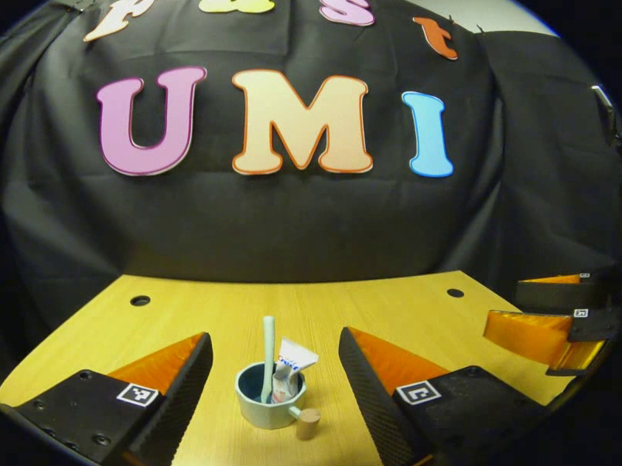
depth from camera for the point at [312, 59]
48.9 centimetres.
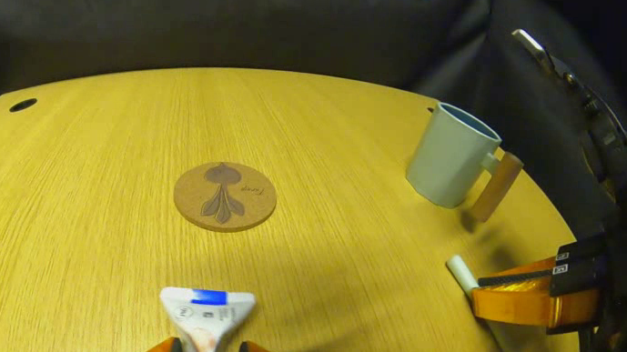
depth from camera for the white toothpaste tube near [207, 317]
12.6 centimetres.
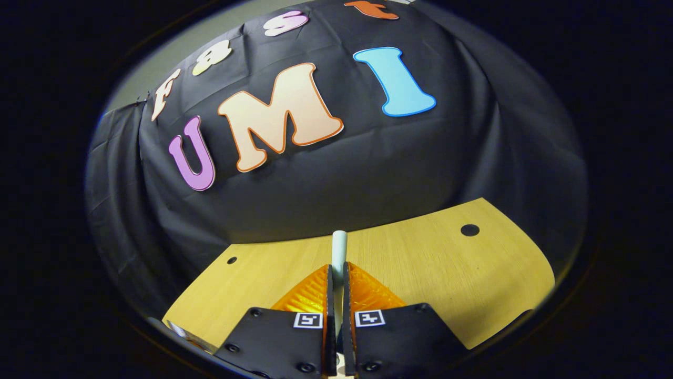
depth from camera for the toothbrush handle near [339, 247]
14.4 centimetres.
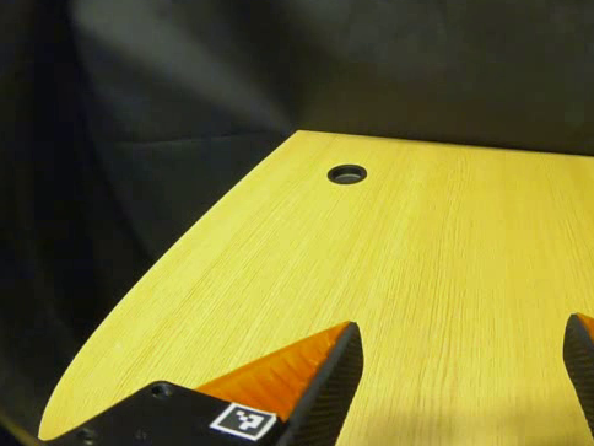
depth from camera for the point at [237, 66]
55.6 centimetres.
